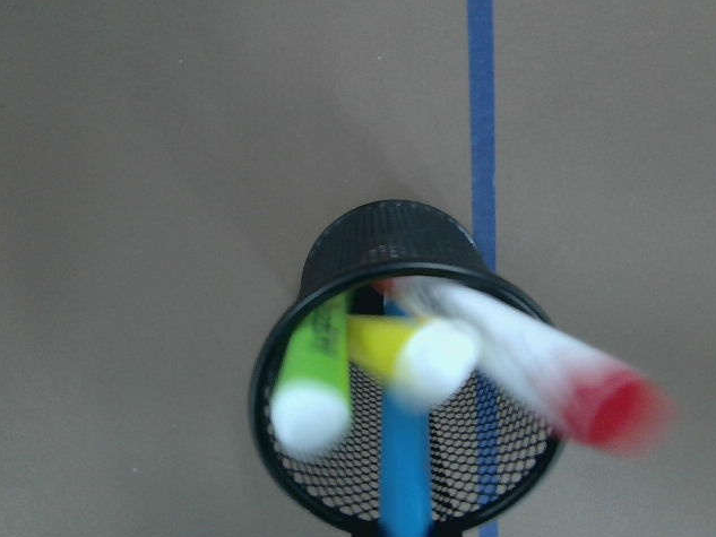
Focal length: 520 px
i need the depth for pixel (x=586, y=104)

~0.207 m

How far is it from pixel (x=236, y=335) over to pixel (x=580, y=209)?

~0.161 m

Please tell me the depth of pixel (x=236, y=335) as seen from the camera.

~0.240 m

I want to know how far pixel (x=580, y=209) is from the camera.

~0.220 m

